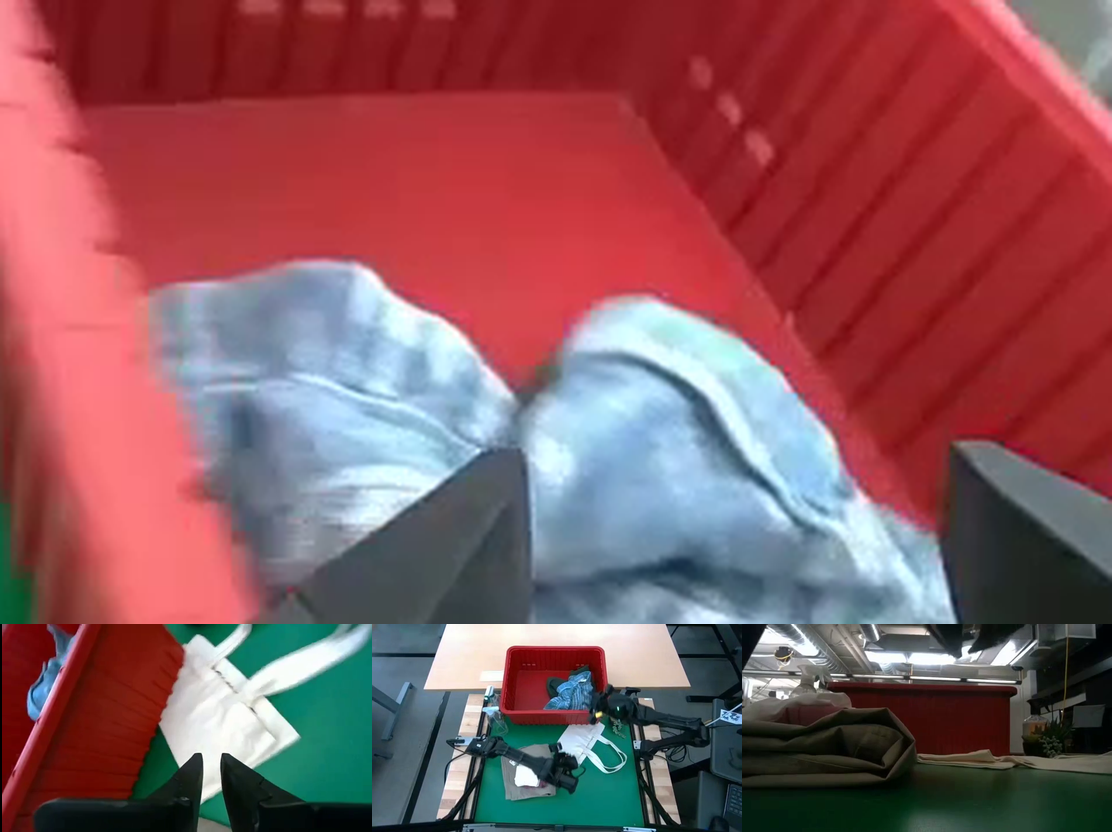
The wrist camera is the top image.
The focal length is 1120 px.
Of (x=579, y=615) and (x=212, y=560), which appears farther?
(x=579, y=615)

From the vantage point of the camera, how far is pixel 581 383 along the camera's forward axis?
31.7 cm

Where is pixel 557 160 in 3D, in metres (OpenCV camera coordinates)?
(0.002, -0.090, 0.667)

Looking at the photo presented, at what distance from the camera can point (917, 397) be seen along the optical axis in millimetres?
592

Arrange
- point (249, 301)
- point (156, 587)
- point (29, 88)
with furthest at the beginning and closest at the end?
point (249, 301)
point (29, 88)
point (156, 587)

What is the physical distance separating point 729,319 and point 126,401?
46.7 centimetres

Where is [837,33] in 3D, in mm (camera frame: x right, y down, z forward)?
(154, -152, 605)

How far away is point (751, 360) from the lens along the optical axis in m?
0.34

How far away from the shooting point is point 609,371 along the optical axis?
0.32 m

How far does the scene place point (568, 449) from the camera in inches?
11.80

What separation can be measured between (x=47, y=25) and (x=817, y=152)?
0.39m

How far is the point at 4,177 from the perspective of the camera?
23.9 cm

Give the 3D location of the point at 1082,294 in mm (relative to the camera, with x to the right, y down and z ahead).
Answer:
(247, -8, 510)

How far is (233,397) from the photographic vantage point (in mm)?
299

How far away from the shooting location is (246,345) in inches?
13.00

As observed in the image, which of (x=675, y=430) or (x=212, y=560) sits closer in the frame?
(x=212, y=560)

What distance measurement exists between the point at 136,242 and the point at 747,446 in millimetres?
311

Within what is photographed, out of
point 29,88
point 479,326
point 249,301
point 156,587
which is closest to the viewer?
point 156,587

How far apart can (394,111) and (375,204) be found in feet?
0.26

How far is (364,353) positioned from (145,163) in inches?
10.13

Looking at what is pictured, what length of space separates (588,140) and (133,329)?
49.7cm

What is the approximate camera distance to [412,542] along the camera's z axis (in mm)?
83

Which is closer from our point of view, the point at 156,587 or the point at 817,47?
the point at 156,587
